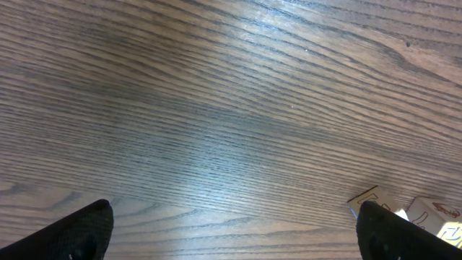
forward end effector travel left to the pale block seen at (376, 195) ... 0.082 m
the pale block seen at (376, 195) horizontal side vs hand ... right
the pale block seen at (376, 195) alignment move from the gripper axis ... right 0.122 m; down 0.063 m
